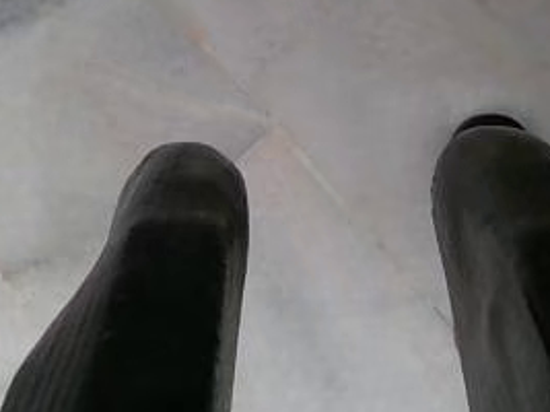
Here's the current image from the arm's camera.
What's the depth of the spot at 544,91 in this frame?
[A] 22 centimeters
[B] 37 centimeters
[C] 102 centimeters
[D] 62 centimeters
D
how far away is the spot at 229,188 from the camera in this shot
[A] 14 centimeters
[B] 7 centimeters
[C] 10 centimeters
[D] 20 centimeters
C
Depth to the spot at 431,69, please.
[A] 62 centimeters
[B] 93 centimeters
[C] 42 centimeters
[D] 138 centimeters
A
In three-dimensional space, how far apart are the spot at 136,180 and the spot at 544,91?
[A] 33 centimeters
[B] 57 centimeters
B
How much farther than the spot at 136,180 is the spot at 285,91 from the camera?
[A] 120 centimeters
[B] 54 centimeters
[C] 36 centimeters
[D] 81 centimeters
B
Give the depth of the spot at 398,93 relative to the camera.
[A] 34 centimeters
[B] 63 centimeters
B
